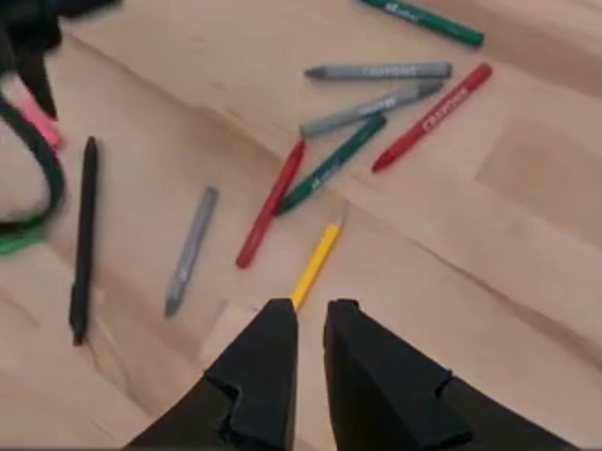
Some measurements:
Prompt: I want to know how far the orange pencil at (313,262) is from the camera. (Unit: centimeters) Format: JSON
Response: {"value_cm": 36.0}

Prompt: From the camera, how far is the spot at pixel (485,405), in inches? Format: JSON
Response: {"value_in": 2.7}

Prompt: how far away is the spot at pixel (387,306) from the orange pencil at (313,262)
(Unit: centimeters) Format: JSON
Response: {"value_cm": 5.0}

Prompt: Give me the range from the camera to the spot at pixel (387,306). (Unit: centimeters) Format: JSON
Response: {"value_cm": 35.0}

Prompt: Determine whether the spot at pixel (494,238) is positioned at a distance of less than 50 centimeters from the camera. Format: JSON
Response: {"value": true}

